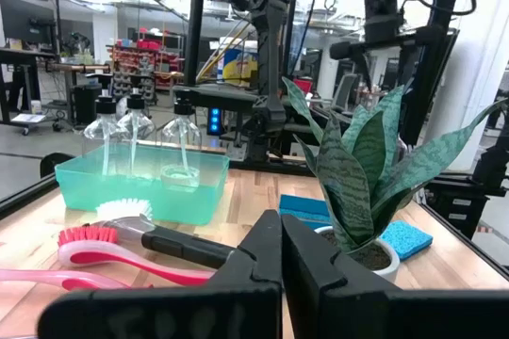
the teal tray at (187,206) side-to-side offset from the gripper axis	Left 11.6 centimetres
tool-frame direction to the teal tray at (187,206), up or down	Down
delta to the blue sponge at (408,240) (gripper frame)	Right 23.3 centimetres / down 21.1 centimetres / forward 32.1 centimetres
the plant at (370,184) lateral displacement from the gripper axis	Right 10.3 centimetres
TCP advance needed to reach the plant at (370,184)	18.2 centimetres
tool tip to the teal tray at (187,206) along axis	32.9 centimetres
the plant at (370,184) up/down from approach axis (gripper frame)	Down 5.8 centimetres
